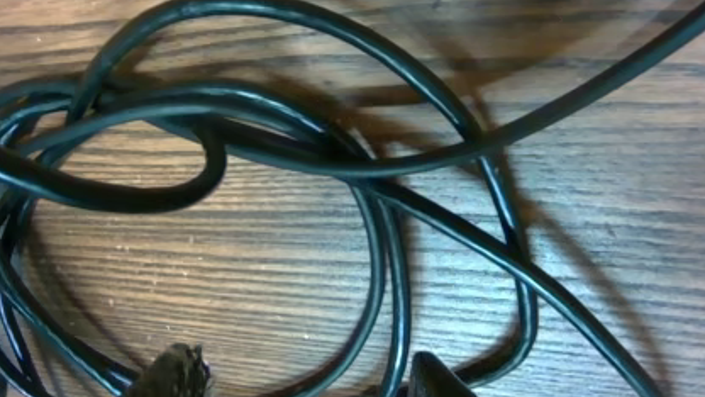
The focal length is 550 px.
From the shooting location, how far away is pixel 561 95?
4.62 inches

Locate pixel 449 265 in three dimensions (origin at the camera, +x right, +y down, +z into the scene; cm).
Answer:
(2.5, 1.7, 14.4)

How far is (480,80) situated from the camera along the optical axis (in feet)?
0.39

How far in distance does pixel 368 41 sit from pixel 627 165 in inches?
2.42

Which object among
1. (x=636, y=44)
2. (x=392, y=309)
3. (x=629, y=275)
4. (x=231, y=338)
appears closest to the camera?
(x=636, y=44)

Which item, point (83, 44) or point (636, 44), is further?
point (83, 44)

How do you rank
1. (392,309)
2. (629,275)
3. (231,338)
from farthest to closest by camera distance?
(231,338)
(392,309)
(629,275)

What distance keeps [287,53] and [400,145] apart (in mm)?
34

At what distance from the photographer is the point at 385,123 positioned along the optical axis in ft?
0.42

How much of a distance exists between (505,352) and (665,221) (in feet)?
0.17

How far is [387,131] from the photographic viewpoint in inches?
5.14

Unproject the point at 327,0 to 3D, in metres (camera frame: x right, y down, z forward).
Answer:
(-0.005, -0.043, 0.119)

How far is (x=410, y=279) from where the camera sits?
150 mm

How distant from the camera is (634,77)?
0.352 feet

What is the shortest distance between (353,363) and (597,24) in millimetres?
114

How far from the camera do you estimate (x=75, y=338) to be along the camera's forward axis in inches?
7.66

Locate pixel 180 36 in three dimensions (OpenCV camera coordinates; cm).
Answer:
(-4.2, -4.0, 13.1)

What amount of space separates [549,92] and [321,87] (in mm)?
50

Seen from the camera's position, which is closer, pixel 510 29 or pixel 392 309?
pixel 510 29

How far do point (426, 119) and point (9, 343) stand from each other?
0.19 m

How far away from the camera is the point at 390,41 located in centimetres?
11.7

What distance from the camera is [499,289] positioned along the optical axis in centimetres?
14.5

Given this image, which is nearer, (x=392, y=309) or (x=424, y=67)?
(x=424, y=67)
